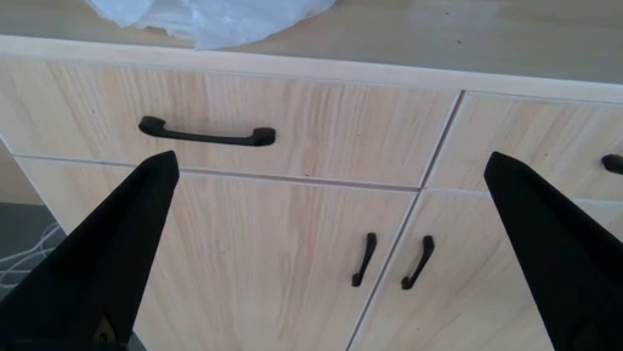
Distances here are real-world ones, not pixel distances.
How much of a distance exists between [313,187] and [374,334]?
16.97 inches

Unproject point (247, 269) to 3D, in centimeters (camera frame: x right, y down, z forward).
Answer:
(-9.4, 13.7, 58.8)

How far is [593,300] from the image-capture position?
8.1 cm

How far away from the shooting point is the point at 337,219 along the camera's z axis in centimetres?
48.8

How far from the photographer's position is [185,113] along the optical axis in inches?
14.88

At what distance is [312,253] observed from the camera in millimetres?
547

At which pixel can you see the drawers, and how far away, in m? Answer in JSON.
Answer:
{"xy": [282, 106], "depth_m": 0.365}

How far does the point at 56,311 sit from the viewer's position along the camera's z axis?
0.226 feet

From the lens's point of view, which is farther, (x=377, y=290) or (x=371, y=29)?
(x=377, y=290)

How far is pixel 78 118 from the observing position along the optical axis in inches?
15.30

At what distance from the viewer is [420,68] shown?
33.0 centimetres

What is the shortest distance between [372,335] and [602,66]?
58.0 cm

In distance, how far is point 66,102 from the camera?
14.76 inches

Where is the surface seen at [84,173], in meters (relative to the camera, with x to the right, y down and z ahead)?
(-0.253, -0.002, 0.447)

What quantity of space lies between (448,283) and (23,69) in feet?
1.880

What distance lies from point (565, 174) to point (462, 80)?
176 millimetres

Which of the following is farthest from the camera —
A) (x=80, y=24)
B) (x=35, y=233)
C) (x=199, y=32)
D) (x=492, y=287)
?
(x=35, y=233)

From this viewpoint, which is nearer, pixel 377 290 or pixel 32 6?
pixel 32 6
